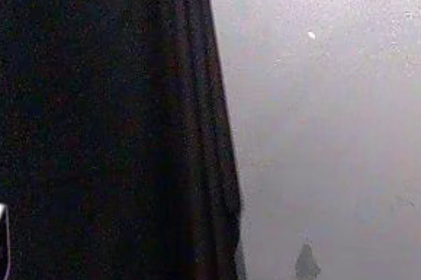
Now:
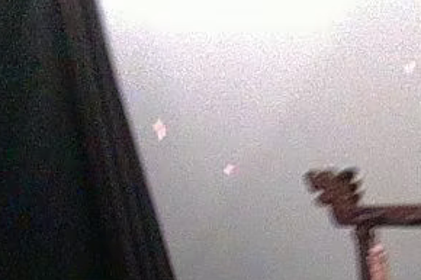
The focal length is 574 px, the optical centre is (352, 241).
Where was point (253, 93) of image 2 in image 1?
out of view
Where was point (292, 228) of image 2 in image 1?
[375, 107]
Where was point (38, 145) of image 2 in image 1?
out of view
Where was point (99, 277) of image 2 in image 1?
[156, 143]
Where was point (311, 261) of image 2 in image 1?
[391, 146]
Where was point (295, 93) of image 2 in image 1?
out of view
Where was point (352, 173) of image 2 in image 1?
out of view
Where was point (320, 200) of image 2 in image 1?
out of view
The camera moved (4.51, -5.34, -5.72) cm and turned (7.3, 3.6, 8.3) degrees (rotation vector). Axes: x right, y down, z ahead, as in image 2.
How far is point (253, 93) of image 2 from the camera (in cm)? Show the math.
Same point in image 1: out of view, so can't triangulate
Depth ≈ 71.7 cm
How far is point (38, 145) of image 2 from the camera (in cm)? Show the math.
Same point in image 1: out of view, so can't triangulate
Depth ≈ 92.2 cm
